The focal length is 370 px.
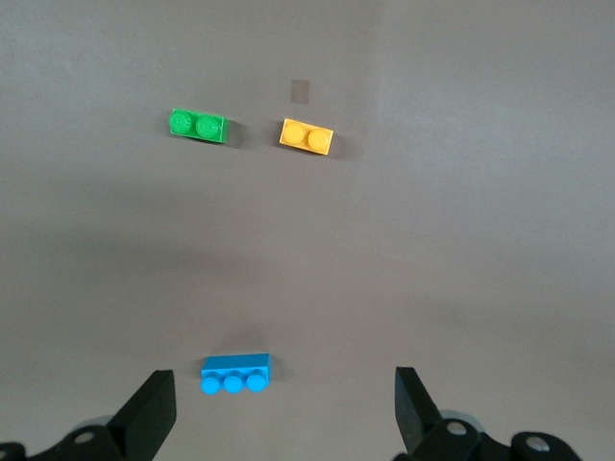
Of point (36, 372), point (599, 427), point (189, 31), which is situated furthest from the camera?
point (599, 427)

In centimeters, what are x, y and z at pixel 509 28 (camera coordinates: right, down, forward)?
(25.5, -26.4, 47.2)

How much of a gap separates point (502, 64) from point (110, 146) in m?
0.524

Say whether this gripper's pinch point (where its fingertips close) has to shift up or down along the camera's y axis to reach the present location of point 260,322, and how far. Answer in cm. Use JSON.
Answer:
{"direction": "down", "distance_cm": 6.7}

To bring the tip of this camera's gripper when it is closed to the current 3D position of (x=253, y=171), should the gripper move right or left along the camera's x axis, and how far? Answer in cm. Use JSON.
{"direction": "left", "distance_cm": 6.7}

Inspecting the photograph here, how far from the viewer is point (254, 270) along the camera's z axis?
0.531 metres

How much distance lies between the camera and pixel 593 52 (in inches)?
18.94

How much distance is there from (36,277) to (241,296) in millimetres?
291

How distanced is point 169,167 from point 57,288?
0.243 meters

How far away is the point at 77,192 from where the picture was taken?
0.499 metres

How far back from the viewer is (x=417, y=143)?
1.642 ft

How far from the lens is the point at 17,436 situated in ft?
1.887

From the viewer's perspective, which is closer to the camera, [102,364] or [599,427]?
[102,364]

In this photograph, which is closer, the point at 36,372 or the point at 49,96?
the point at 49,96

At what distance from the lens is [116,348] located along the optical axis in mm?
550

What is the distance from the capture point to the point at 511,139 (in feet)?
1.649

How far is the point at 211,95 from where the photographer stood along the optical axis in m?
0.480

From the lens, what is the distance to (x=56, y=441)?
0.579 meters

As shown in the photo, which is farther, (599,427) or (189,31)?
(599,427)

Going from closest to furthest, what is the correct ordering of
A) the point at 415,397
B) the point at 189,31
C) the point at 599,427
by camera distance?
the point at 415,397
the point at 189,31
the point at 599,427

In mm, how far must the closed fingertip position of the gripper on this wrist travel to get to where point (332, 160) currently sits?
377

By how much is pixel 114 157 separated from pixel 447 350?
21.70 inches

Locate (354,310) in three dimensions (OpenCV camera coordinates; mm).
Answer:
(64, 112, 549)

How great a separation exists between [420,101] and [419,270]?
0.233m

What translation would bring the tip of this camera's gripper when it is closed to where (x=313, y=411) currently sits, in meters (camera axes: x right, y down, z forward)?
(0.015, 0.216, 0.419)

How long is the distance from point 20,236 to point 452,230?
0.601 metres

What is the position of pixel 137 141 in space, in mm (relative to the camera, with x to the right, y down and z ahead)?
(-228, -123, 488)
